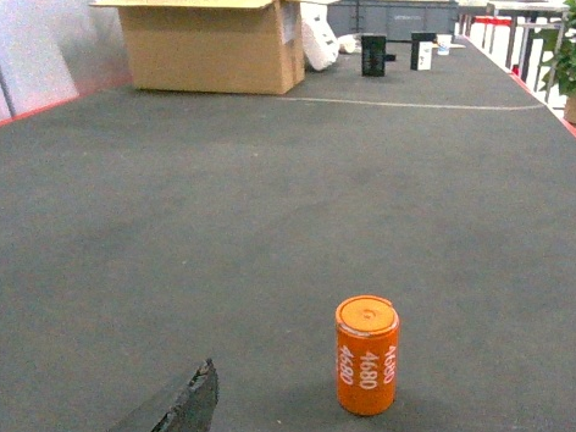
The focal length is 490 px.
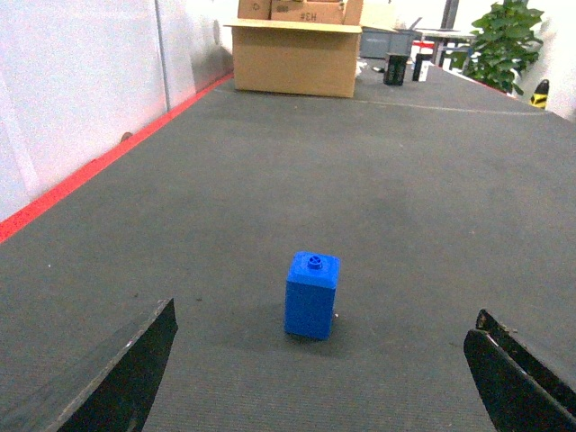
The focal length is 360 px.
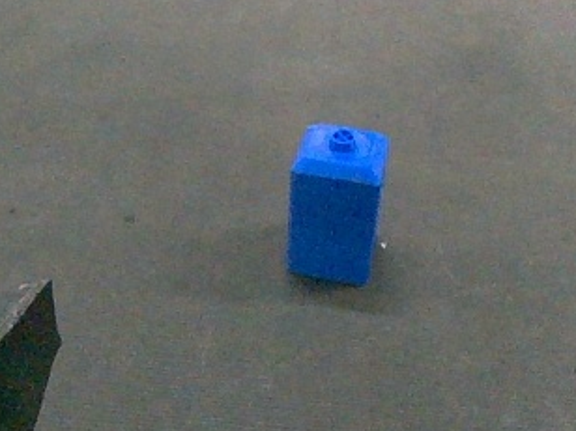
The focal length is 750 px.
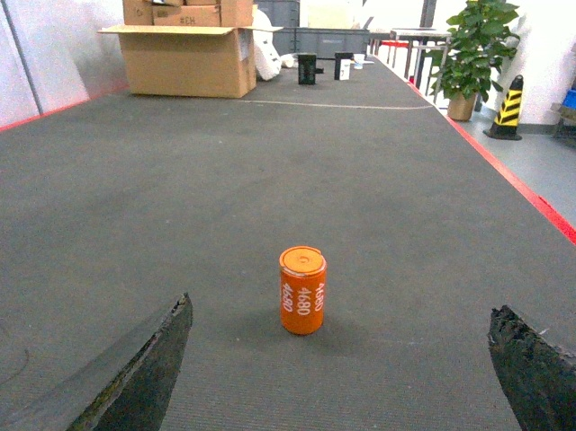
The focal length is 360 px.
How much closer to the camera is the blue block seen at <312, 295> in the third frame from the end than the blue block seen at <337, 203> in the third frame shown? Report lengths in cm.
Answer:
5.1
